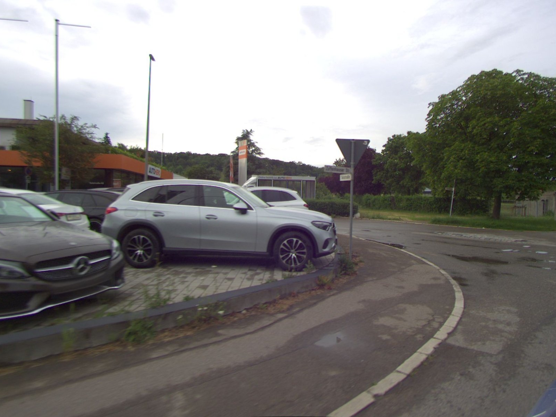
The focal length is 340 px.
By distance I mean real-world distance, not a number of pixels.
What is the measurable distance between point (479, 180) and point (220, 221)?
19.8 metres

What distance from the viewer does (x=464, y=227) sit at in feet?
61.5

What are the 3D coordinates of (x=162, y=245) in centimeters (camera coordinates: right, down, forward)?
(-218, 68, 665)

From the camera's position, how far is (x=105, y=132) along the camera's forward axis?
32.4m

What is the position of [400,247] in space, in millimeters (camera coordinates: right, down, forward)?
(3904, 1192, 10853)

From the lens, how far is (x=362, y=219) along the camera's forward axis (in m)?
22.5

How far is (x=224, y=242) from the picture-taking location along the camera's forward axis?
6.42 m

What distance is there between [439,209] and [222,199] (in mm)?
38264

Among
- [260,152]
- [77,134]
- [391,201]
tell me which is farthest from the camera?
[260,152]

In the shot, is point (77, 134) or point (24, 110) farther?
point (24, 110)

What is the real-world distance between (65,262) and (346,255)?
225 inches

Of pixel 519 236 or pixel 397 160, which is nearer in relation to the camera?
pixel 519 236

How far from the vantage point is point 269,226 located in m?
6.32

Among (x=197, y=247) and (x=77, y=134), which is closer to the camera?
(x=197, y=247)

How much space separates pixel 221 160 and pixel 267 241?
61.4 meters

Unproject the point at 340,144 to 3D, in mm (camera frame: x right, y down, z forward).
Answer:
(1470, -1441, 8043)

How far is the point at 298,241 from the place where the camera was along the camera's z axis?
6.39m

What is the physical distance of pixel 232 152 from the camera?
215ft

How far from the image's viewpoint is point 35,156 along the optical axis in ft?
84.9

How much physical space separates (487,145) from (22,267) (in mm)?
24302

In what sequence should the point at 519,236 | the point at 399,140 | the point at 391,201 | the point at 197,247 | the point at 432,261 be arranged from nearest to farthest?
the point at 197,247 < the point at 432,261 < the point at 519,236 < the point at 391,201 < the point at 399,140

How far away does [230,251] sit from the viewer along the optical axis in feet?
21.1

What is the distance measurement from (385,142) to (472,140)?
31.3 metres
